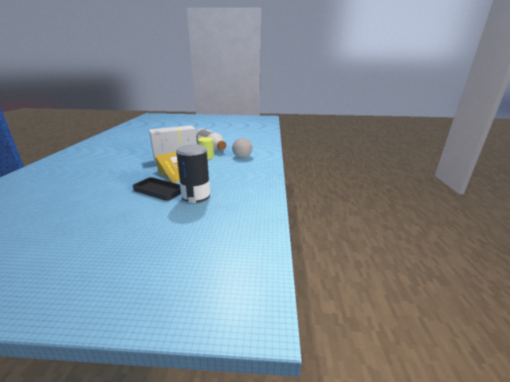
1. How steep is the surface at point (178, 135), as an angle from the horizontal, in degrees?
90
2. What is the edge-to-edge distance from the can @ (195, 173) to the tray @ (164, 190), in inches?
0.5
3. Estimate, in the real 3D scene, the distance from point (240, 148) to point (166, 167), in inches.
9.1
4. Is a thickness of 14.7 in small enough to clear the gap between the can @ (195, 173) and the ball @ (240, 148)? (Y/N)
N
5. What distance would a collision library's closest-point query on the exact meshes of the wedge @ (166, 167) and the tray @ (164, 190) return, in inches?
0.8
